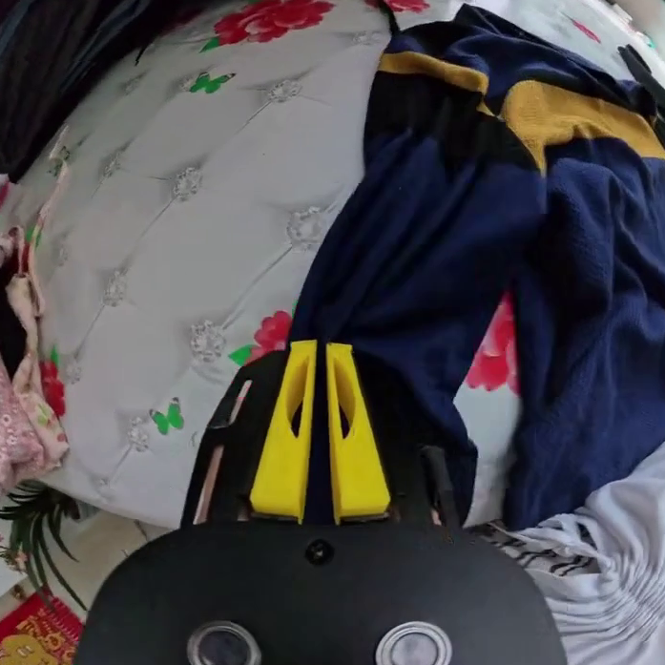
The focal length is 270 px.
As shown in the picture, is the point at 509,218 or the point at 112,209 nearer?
the point at 509,218

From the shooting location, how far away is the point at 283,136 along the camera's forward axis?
235 mm

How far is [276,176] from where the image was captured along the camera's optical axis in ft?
0.78

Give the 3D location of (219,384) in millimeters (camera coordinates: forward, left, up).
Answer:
(249, 112, -50)

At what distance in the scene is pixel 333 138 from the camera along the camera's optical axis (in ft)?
0.76

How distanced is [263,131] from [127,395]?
0.34 meters

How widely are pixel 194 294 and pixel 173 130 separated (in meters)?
0.23

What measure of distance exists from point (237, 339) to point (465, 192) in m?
0.26

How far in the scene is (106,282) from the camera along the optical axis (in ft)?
0.85

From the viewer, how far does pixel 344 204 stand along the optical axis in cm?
23.0

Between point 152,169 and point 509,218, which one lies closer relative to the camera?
point 509,218

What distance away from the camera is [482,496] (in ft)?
0.74

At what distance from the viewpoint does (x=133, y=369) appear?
0.26 m

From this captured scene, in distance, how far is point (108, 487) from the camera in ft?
0.88

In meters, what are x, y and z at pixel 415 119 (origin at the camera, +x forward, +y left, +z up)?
(0.216, -0.085, 0.215)

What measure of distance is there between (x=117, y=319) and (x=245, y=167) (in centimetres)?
22.7

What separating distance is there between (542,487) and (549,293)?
0.21 m

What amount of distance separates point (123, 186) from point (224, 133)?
15.3 cm

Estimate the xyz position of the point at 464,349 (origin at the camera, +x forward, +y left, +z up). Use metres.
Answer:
(0.222, -0.117, -0.014)

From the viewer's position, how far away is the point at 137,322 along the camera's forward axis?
0.841ft

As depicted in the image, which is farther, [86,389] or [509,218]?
[86,389]
